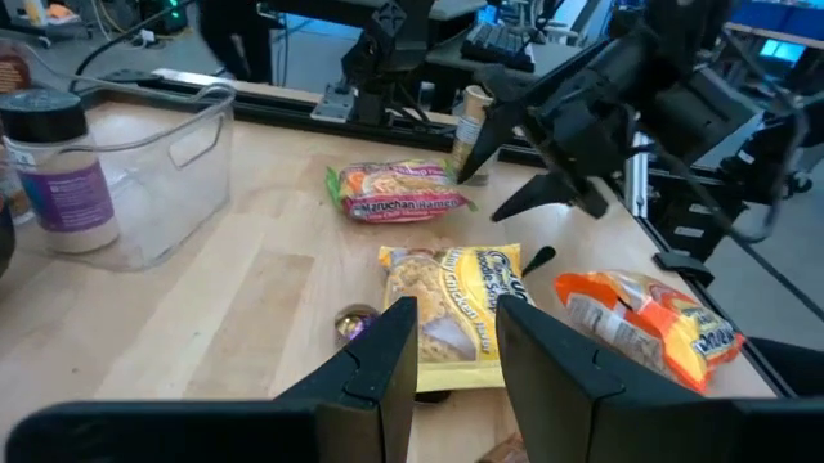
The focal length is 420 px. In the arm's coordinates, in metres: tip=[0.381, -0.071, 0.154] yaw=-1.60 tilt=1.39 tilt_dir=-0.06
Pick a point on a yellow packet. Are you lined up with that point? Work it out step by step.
Yellow packet: pixel (456, 278)
Going straight down, the gripper lands: below the picture
Error right in the picture ≈ 0.037 m
Error up in the picture ≈ 0.158 m
Picture right, in the arm's axes = (cos(yaw), sin(yaw)) = (cos(-1.60), sin(-1.60)) = (-0.029, -1.000)
Picture up, in the arm's axes = (-sin(yaw), cos(yaw)) = (1.000, -0.029)
Move = error right × picture right + error up × picture up = 0.037 × (-0.029, -1.000) + 0.158 × (1.000, -0.029) = (0.157, -0.042) m
Target = tip + move = (0.381, -0.071) + (0.157, -0.042) = (0.538, -0.113) m
Distance to move = √(0.157² + (-0.042)²) = 0.163 m
Lined up (within 0.02 m)? 0.163 ≥ 0.02, so no
